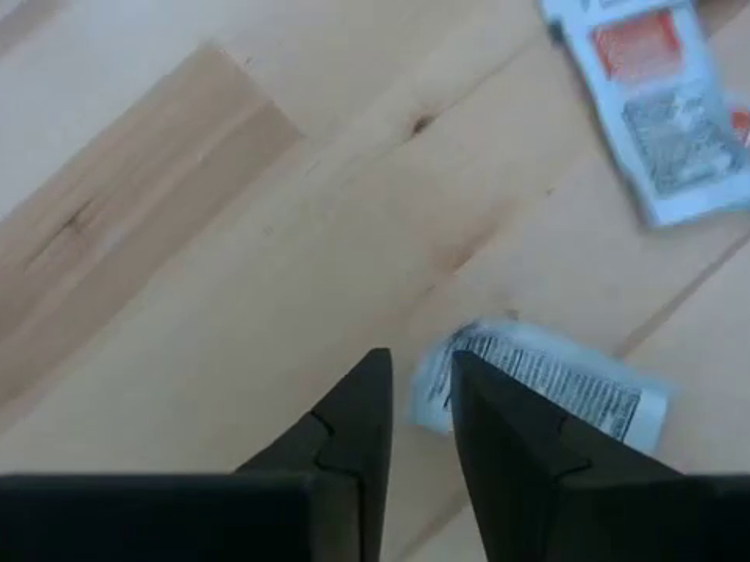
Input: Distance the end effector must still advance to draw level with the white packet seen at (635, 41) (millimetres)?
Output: 45
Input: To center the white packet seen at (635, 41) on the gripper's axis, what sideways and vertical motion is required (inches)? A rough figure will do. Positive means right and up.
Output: (2, 3)
